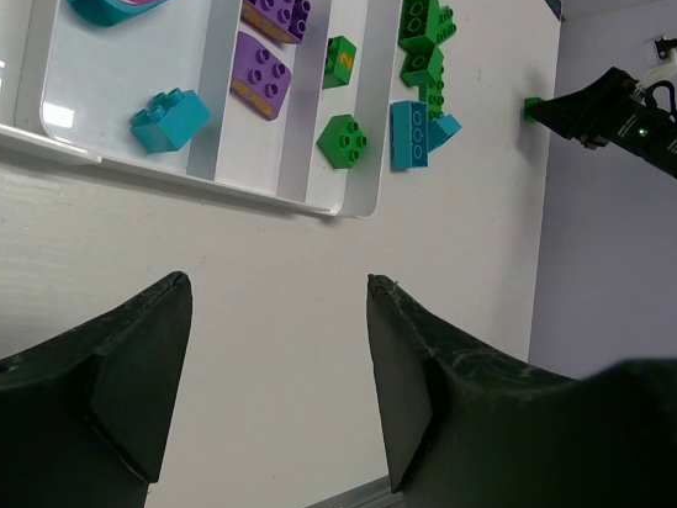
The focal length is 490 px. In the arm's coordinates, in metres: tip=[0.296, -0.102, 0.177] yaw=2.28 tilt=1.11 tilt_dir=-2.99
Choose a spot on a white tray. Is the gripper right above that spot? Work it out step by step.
White tray: at (84, 78)
Going straight down, the gripper lands at: (65, 256)
Error right in the picture ≈ 0.008 m
Error up in the picture ≈ 0.096 m
Picture right, in the arm's axes = (cos(yaw), sin(yaw)) = (cos(2.28), sin(2.28)) = (-0.651, 0.759)
Picture up, in the arm's axes = (-sin(yaw), cos(yaw)) = (-0.759, -0.651)
Move = error right × picture right + error up × picture up = 0.008 × (-0.651, 0.759) + 0.096 × (-0.759, -0.651) = (-0.078, -0.056) m
Goal = tip + move = (0.296, -0.102) + (-0.078, -0.056) = (0.218, -0.158) m
Length of the move = √((-0.078)² + (-0.056)²) = 0.096 m
Lined up (within 0.02 m)? 0.096 ≥ 0.02, so no
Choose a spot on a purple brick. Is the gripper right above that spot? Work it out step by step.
Purple brick: at (262, 77)
Going straight down, the gripper lands at: (65, 256)
Error right in the picture ≈ 0.113 m
Error up in the picture ≈ 0.114 m
Picture right, in the arm's axes = (cos(yaw), sin(yaw)) = (cos(2.28), sin(2.28)) = (-0.651, 0.759)
Picture up, in the arm's axes = (-sin(yaw), cos(yaw)) = (-0.759, -0.651)
Move = error right × picture right + error up × picture up = 0.113 × (-0.651, 0.759) + 0.114 × (-0.759, -0.651) = (-0.160, 0.012) m
Goal = tip + move = (0.296, -0.102) + (-0.160, 0.012) = (0.136, -0.090) m
Length of the move = √((-0.160)² + 0.012²) = 0.160 m
Lined up (within 0.02 m)? 0.160 ≥ 0.02, so no
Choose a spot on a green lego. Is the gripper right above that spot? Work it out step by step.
Green lego: at (342, 142)
Going straight down, the gripper lands at: (65, 256)
Error right in the picture ≈ 0.201 m
Error up in the picture ≈ 0.082 m
Picture right, in the arm's axes = (cos(yaw), sin(yaw)) = (cos(2.28), sin(2.28)) = (-0.651, 0.759)
Picture up, in the arm's axes = (-sin(yaw), cos(yaw)) = (-0.759, -0.651)
Move = error right × picture right + error up × picture up = 0.201 × (-0.651, 0.759) + 0.082 × (-0.759, -0.651) = (-0.193, 0.099) m
Goal = tip + move = (0.296, -0.102) + (-0.193, 0.099) = (0.103, -0.003) m
Length of the move = √((-0.193)² + 0.099²) = 0.217 m
Lined up (within 0.02 m)? 0.217 ≥ 0.02, so no
